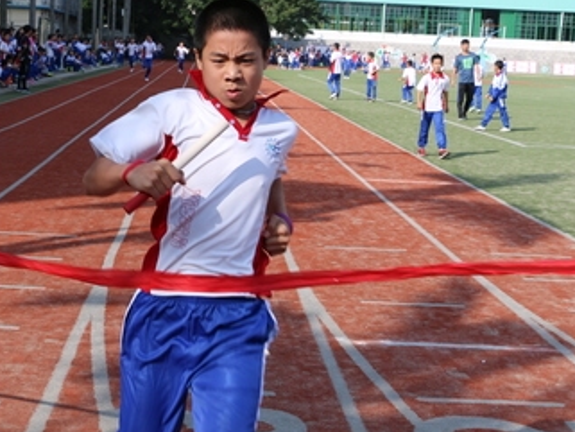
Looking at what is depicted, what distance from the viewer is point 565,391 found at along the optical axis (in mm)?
7190

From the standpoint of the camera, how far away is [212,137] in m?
3.61

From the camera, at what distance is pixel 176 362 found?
3.78 meters

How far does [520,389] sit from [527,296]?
289 cm

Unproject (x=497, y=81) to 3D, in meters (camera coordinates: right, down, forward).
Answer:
(4.62, -2.97, 27.07)

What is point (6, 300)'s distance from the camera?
344 inches

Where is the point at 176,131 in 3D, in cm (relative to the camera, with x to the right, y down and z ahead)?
(-35, -26, 378)

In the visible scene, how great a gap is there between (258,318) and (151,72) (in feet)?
202

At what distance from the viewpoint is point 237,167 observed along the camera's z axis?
3.84 metres

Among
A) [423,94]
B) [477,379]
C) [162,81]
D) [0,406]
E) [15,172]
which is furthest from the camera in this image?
[162,81]

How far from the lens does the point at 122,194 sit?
15.6m

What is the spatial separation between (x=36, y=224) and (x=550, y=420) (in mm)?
6965

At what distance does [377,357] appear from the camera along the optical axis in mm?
7745

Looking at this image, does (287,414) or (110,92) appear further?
(110,92)

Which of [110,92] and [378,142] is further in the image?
[110,92]

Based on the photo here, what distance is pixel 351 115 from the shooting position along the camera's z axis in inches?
1291

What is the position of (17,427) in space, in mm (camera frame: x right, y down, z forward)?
(-1342, 1050, 5905)

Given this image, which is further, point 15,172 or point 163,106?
point 15,172

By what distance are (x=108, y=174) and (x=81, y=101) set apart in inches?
1238

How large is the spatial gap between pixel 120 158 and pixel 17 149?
653 inches

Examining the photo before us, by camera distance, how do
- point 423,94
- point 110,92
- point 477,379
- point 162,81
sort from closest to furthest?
point 477,379, point 423,94, point 110,92, point 162,81

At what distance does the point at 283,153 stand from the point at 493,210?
36.6 ft

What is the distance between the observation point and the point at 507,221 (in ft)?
45.9
